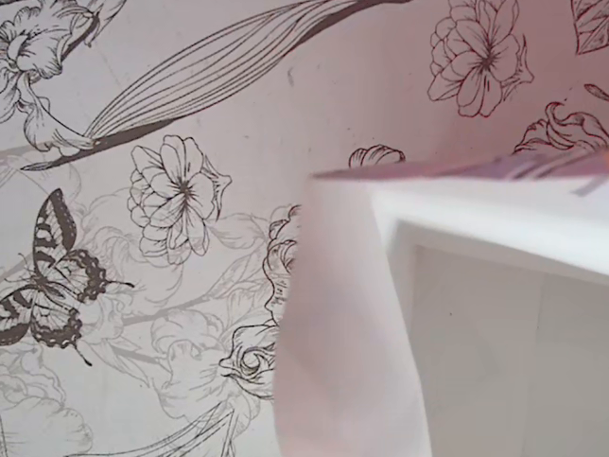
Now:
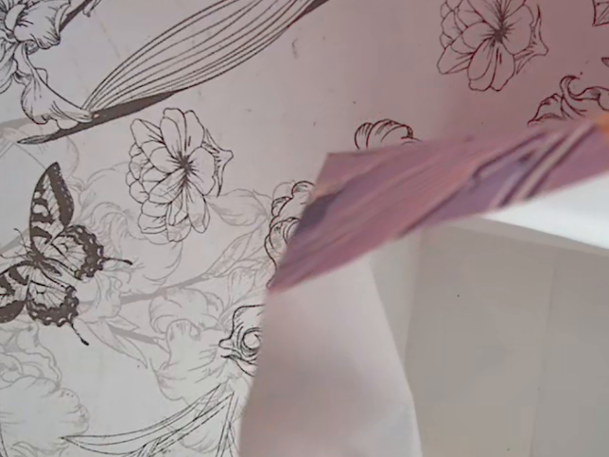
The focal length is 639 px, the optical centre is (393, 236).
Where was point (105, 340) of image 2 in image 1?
[108, 360]
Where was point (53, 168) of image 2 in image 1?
[56, 194]
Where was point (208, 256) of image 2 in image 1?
[208, 279]
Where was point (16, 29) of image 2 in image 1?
[19, 59]
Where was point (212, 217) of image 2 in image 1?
[211, 240]
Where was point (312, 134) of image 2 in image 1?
[308, 160]
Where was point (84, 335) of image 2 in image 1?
[87, 356]
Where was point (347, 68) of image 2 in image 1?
[341, 96]
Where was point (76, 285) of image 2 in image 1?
[79, 307]
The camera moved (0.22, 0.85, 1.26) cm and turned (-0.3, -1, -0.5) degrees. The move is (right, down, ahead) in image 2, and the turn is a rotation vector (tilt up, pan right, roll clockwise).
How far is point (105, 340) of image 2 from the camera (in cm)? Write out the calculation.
Same point in image 1: (108, 360)
Lens distortion: small, but non-square pixels can throw off triangulation
Depth: about 33.0 cm
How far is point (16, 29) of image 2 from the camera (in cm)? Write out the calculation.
Same point in image 1: (19, 59)
Lens distortion: small, but non-square pixels can throw off triangulation
Depth: about 33.6 cm
